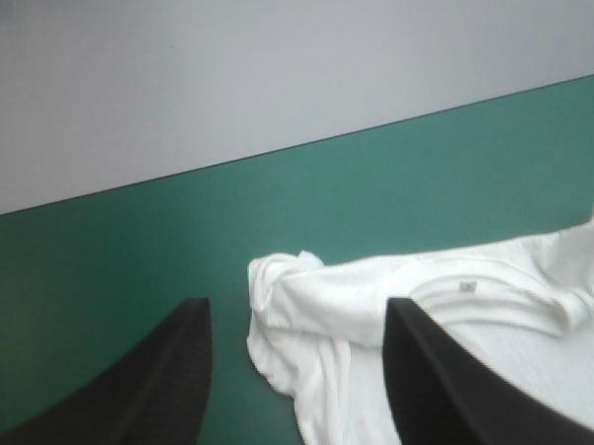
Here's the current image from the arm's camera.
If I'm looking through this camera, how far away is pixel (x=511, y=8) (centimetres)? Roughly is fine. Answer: 65 cm
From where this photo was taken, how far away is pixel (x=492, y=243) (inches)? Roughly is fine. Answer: 19 in
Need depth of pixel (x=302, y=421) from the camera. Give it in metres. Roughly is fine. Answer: 0.41 m
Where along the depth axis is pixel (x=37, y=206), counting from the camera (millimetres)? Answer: 504 mm
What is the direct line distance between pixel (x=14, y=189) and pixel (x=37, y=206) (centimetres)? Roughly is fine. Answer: 4 cm
